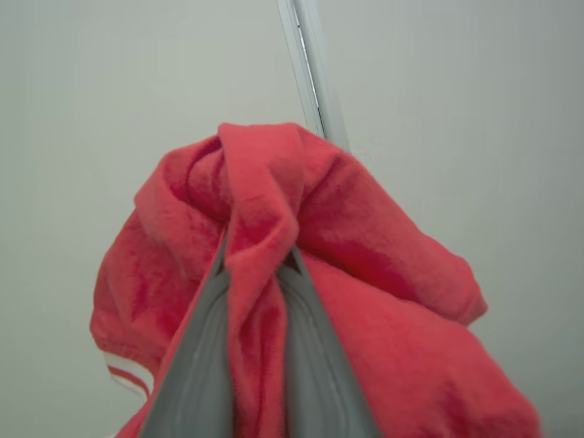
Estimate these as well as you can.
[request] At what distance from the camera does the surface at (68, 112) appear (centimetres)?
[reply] 45.9 cm
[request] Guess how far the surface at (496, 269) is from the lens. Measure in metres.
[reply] 0.624 m
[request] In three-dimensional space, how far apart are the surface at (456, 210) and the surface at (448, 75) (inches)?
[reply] 10.4 in
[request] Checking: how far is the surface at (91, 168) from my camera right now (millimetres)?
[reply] 467 mm
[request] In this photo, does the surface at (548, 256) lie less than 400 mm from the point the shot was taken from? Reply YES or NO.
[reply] NO
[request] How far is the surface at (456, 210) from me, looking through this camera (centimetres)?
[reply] 60.4 cm
